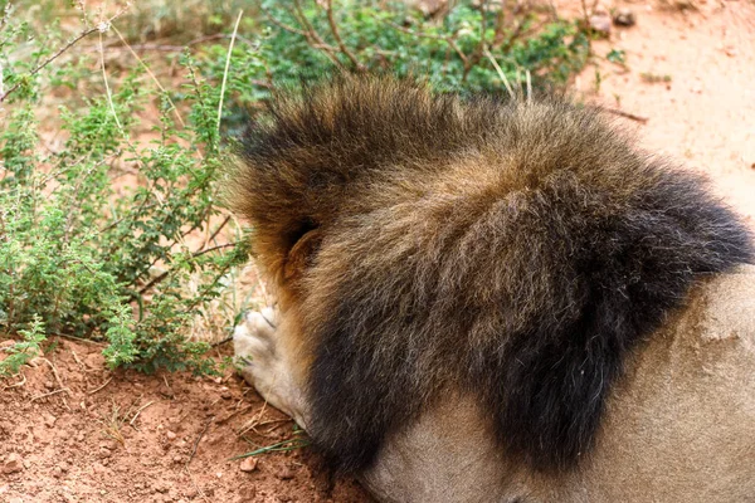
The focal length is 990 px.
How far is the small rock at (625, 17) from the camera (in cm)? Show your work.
Edge pixels: (612, 19), (636, 19)
True size ≈ 16.5 cm
Size in the image = 636 - 612 = 24 px
Depth = focal length × true size / size in the image = 990 × 16.5 / 24 = 680.6 cm
